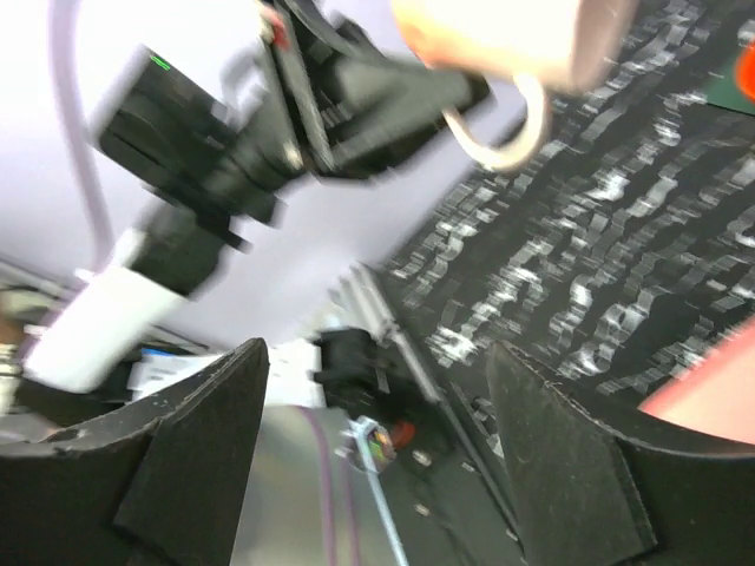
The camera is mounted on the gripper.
Q: Is the target, the mug, left or right of where the fingers are?
A: right
Q: What is the projected distance from the fingertips to the mug along the approach direction, in centimeters?
A: 10.0 centimetres ahead.
